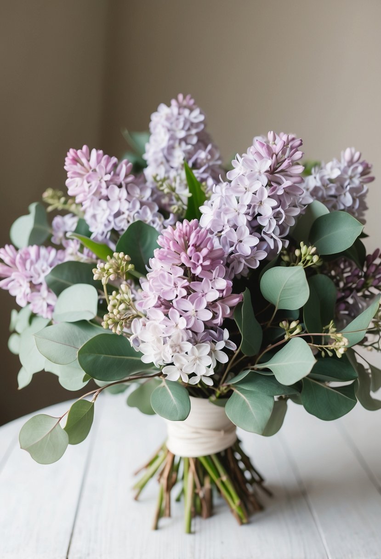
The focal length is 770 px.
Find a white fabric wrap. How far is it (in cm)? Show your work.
Pixel: (201, 431)
Endpoints: (166, 443), (230, 420)
Apparent span = sqrt((230 - 166)^2 + (443 - 420)^2) = 68 px
True span ≈ 7.0 cm
Depth = focal length * true span / apparent span = 770 * 7.0 / 68 = 79.3 cm
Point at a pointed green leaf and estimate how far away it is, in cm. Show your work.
Pixel: (248, 326)
Endpoints: (245, 289), (253, 355)
Apparent span = sqrt((253 - 245)^2 + (355 - 289)^2) = 66 px
True span ≈ 5.7 cm
Depth = focal length * true span / apparent span = 770 * 5.7 / 66 = 66.5 cm
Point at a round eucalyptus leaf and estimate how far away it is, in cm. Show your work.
Pixel: (43, 439)
Endpoints: (29, 419), (59, 459)
Apparent span = sqrt((59 - 29)^2 + (459 - 419)^2) = 50 px
True span ≈ 4.3 cm
Depth = focal length * true span / apparent span = 770 * 4.3 / 50 = 66.2 cm
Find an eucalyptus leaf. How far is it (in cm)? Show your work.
Pixel: (110, 357)
Endpoints: (78, 352), (152, 364)
Apparent span = sqrt((152 - 78)^2 + (364 - 352)^2) = 75 px
True span ≈ 6.7 cm
Depth = focal length * true span / apparent span = 770 * 6.7 / 75 = 68.8 cm
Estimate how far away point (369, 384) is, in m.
0.745
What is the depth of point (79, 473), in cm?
92.3
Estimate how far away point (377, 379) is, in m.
0.739
